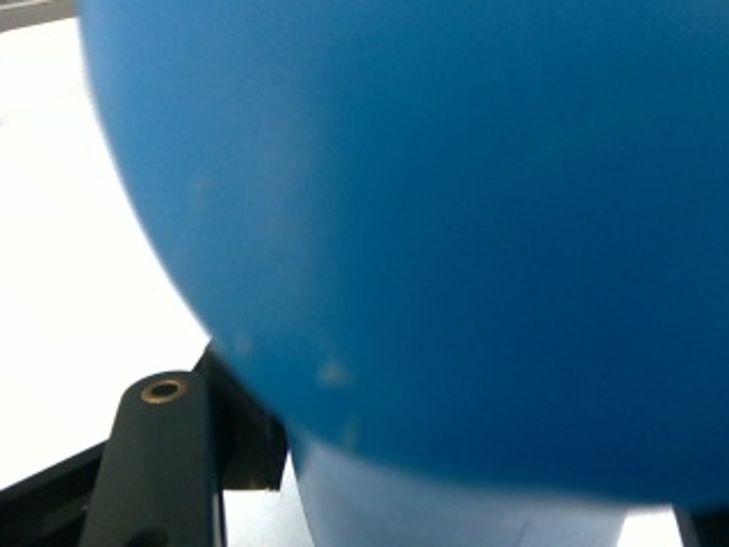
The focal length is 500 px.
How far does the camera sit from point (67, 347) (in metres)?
0.207

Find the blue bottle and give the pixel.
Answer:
[488, 229]

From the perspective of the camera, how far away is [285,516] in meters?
0.155

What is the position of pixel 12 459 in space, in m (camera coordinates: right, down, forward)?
(-0.122, 0.064, 0.174)

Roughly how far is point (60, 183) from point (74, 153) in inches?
1.34

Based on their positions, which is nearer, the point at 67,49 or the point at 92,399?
the point at 92,399

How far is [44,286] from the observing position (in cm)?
23.4

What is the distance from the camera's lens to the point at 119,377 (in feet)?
0.641

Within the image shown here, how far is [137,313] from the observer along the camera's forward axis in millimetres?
219

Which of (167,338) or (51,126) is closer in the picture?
(167,338)

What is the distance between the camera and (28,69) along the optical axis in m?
0.430

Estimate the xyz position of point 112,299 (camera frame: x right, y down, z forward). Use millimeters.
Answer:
(-113, 12, 226)

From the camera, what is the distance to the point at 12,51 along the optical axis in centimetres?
46.2

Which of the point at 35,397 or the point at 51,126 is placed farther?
the point at 51,126

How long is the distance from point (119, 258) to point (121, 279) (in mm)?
16

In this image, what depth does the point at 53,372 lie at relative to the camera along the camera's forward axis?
19.8cm

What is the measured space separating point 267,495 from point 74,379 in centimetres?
9.4
